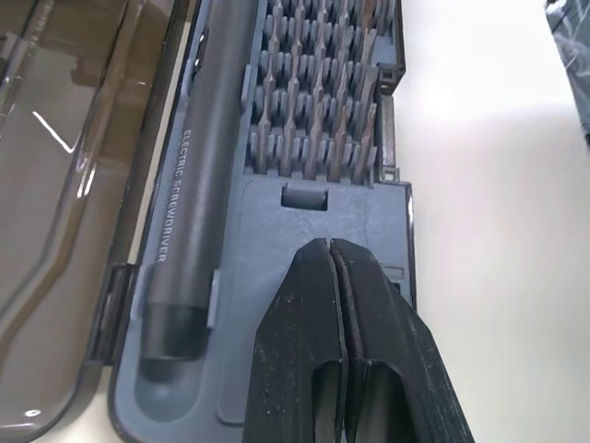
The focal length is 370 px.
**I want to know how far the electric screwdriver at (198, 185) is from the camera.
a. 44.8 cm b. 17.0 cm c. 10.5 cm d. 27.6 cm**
c

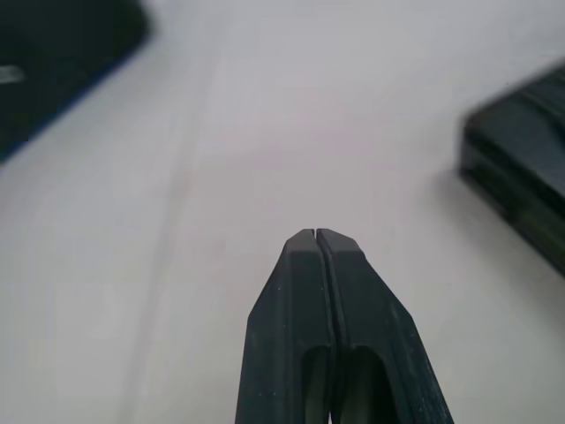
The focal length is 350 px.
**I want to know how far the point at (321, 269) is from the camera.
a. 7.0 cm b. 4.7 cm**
a

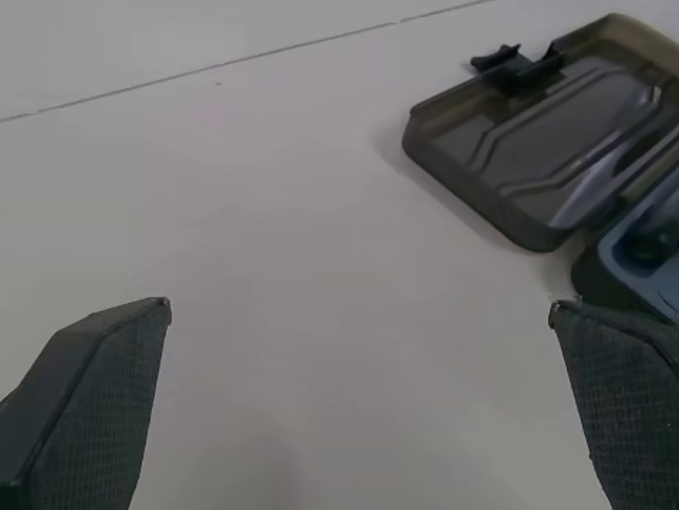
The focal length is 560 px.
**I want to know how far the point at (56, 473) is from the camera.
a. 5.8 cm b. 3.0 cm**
a

